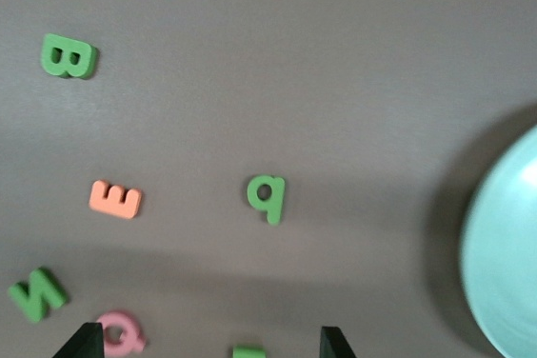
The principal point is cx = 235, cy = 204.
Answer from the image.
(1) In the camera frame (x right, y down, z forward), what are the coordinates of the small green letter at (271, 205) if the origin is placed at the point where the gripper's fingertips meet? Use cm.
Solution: (3.5, -6.1, 8.8)
